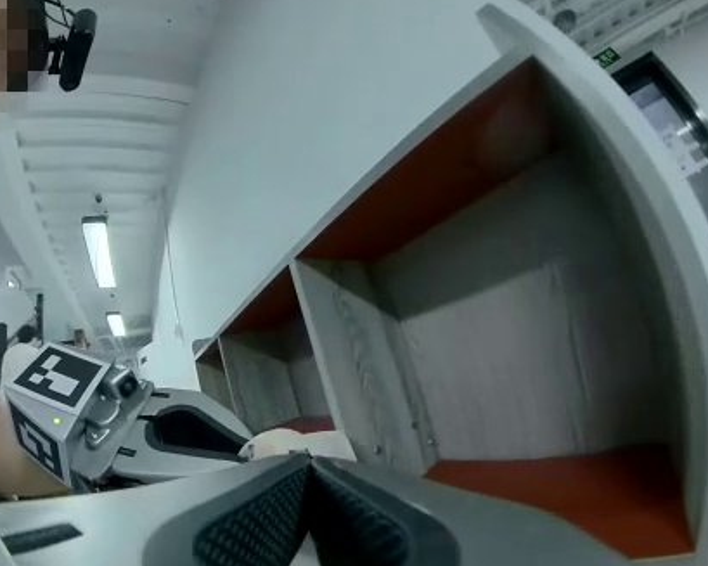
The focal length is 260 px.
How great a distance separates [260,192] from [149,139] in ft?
5.079

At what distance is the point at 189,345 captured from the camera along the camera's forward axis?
1308mm

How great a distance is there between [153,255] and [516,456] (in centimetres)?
325.6

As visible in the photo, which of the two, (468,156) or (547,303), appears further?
(547,303)

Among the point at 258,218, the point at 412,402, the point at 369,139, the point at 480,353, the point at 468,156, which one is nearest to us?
the point at 468,156

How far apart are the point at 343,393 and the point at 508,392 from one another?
170 mm

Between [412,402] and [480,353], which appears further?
[412,402]

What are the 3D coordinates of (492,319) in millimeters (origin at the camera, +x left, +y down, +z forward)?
(-143, 34, 256)

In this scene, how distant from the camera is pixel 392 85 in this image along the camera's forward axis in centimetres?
33.8

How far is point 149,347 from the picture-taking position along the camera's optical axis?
3385 mm

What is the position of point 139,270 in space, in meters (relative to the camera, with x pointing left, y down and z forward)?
(2.573, -0.220, 2.566)

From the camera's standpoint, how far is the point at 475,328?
0.883 ft

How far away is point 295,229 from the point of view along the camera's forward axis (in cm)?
51.4

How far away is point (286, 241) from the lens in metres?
0.539

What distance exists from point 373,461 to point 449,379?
0.419 feet

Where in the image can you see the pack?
(284, 443)

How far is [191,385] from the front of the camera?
4.539 feet

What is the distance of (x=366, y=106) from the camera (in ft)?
1.227
